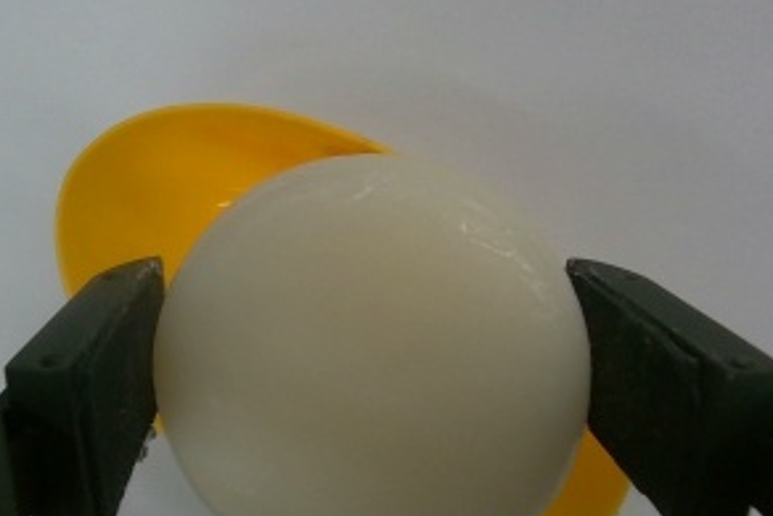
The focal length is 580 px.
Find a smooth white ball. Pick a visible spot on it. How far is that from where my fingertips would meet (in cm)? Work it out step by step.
Where the fingertips would meet: pixel (362, 297), depth ≈ 11.2 cm
Smooth white ball: pixel (374, 358), depth ≈ 8.3 cm
Forward = object depth − fingertip depth = 8.3 − 11.2 = -2.9 cm
Right of the fingertips ≈ -0.1 cm
Down from the fingertips ≈ 0.7 cm
Straight-line distance = √(forward² + right² + down²) = √((-2.9)² + (-0.1)² + 0.7²) = 3.0 cm
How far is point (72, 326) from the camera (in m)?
0.075
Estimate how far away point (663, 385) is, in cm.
7.2
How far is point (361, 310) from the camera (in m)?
0.082
